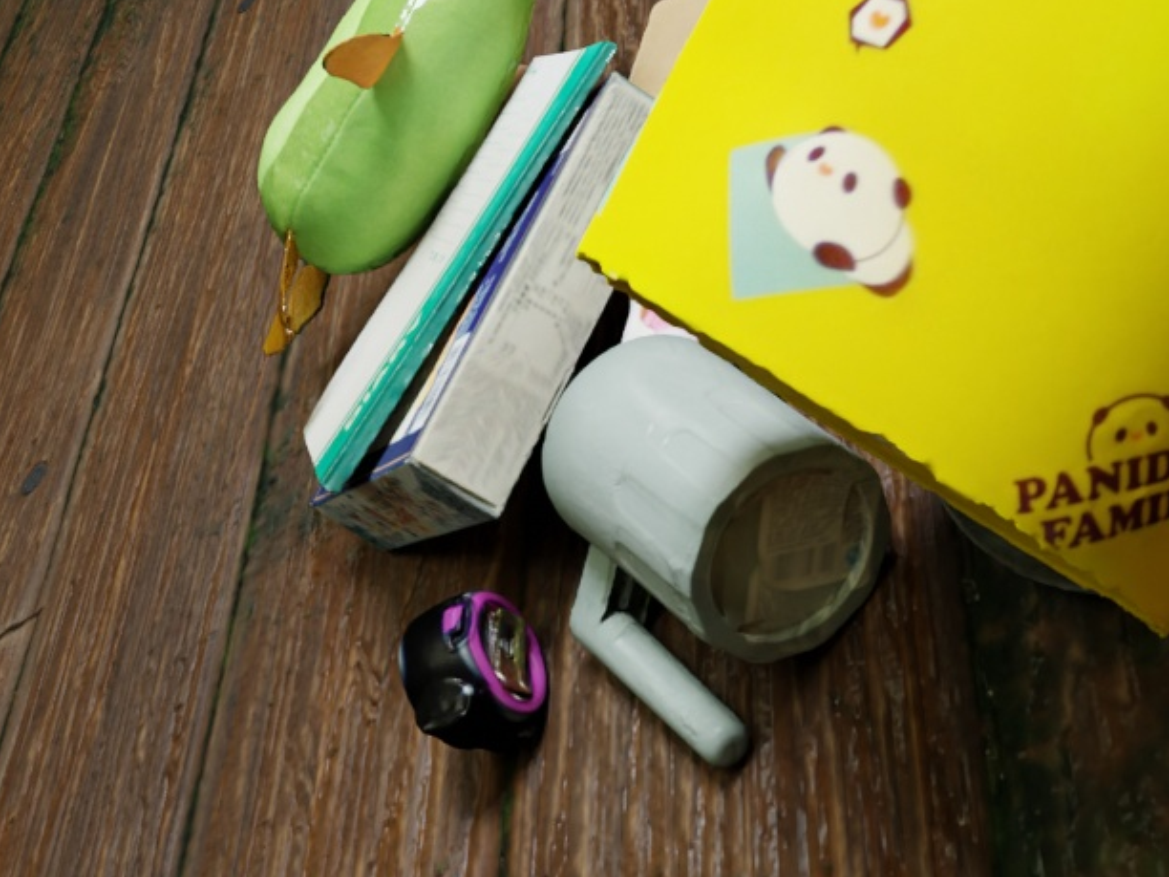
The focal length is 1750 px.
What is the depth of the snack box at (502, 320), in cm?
74.5
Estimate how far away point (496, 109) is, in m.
0.899
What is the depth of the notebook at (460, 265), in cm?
75.5
